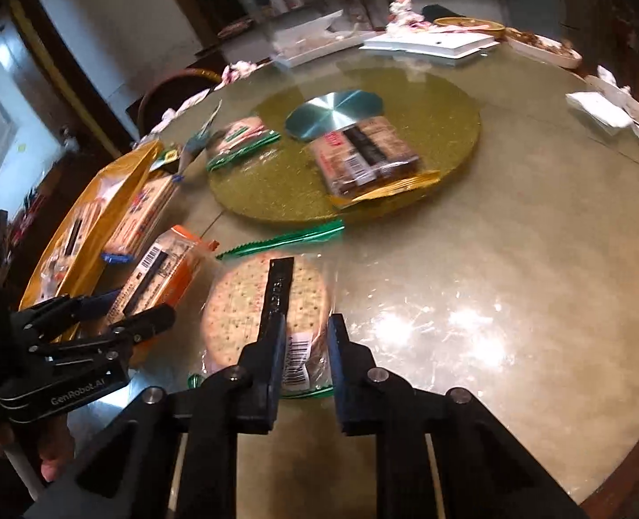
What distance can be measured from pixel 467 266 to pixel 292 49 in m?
0.55

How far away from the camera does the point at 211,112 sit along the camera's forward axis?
0.49 m

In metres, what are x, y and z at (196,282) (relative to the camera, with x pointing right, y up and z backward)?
(-0.113, -0.021, -0.233)

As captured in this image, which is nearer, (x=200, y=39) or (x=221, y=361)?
(x=221, y=361)

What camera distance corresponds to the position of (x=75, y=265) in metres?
0.20

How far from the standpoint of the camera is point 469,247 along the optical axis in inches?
6.63

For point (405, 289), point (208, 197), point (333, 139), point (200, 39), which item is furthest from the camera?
point (200, 39)

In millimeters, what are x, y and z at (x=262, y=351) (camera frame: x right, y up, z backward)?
(-20, -34, -94)

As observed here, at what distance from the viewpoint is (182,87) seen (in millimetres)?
1244

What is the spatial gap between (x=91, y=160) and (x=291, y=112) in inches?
54.03

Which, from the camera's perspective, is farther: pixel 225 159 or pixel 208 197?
pixel 208 197

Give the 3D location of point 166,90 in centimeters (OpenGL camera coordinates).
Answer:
(-92.1, 103.6, -123.2)

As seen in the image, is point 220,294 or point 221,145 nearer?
point 220,294

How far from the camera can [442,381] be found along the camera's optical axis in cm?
13.1

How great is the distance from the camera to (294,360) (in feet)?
0.41

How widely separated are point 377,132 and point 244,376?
0.19 meters

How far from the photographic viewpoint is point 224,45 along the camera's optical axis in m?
1.11

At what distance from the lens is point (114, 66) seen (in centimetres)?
100.7

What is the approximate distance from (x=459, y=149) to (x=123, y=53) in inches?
74.97

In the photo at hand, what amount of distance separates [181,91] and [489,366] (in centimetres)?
181.6

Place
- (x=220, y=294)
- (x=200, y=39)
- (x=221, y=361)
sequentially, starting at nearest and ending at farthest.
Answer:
1. (x=221, y=361)
2. (x=220, y=294)
3. (x=200, y=39)

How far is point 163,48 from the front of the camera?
102.9cm

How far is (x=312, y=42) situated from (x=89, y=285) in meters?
0.59
